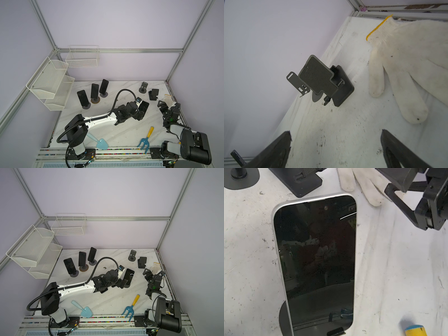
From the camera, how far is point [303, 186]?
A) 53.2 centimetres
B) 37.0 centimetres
B)
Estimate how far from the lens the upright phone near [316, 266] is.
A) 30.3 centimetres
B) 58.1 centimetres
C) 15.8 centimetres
C)
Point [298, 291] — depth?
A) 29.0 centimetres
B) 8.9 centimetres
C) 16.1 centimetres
C)
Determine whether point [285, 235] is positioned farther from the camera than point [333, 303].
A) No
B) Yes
A)
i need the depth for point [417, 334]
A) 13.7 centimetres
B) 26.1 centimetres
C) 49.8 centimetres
B)
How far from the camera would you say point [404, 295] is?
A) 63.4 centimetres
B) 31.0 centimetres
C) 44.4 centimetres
B)
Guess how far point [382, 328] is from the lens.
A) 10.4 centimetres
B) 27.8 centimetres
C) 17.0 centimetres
B)
